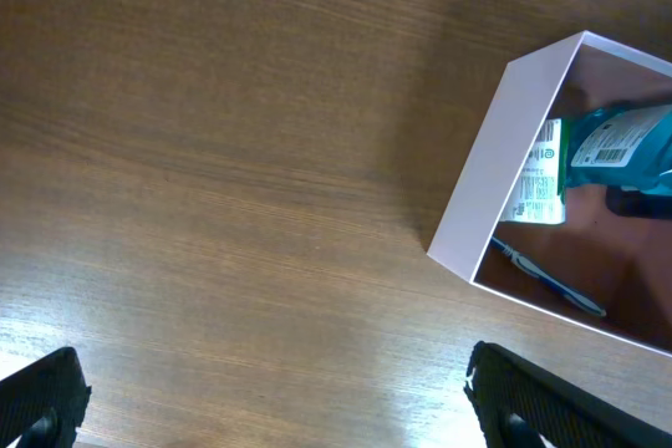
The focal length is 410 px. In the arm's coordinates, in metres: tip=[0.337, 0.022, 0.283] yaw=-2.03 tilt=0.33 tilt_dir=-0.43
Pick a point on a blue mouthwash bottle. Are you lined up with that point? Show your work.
Blue mouthwash bottle: at (622, 141)
Spot straight below the gripper: (284, 221)
Gap right in the picture ≈ 0.251 m
Gap up in the picture ≈ 0.073 m
Picture right, in the arm's axes = (cos(yaw), sin(yaw)) = (cos(-2.03), sin(-2.03)) = (-0.443, -0.896)
Picture up, in the arm's axes = (-sin(yaw), cos(yaw)) = (0.896, -0.443)
Move = gap right * picture right + gap up * picture up = 0.251 * (-0.443, -0.896) + 0.073 * (0.896, -0.443) = (-0.046, -0.257) m
Goal = tip + move = (0.337, 0.022) + (-0.046, -0.257) = (0.291, -0.235) m
Distance to move = sqrt((-0.046)^2 + (-0.257)^2) = 0.261 m
Lined up (within 0.02 m)? 0.261 >= 0.02, so no
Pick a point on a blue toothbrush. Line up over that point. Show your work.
Blue toothbrush: at (523, 263)
Spot straight below the gripper: (284, 221)
Gap right in the picture ≈ 0.232 m
Gap up in the picture ≈ -0.038 m
Picture right, in the arm's axes = (cos(yaw), sin(yaw)) = (cos(-2.03), sin(-2.03)) = (-0.443, -0.896)
Picture up, in the arm's axes = (-sin(yaw), cos(yaw)) = (0.896, -0.443)
Move = gap right * picture right + gap up * picture up = 0.232 * (-0.443, -0.896) + (-0.038) * (0.896, -0.443) = (-0.137, -0.191) m
Goal = tip + move = (0.337, 0.022) + (-0.137, -0.191) = (0.200, -0.169) m
Distance to move = sqrt((-0.137)^2 + (-0.191)^2) = 0.235 m
Already lined up (within 0.02 m)? 0.235 >= 0.02, so no
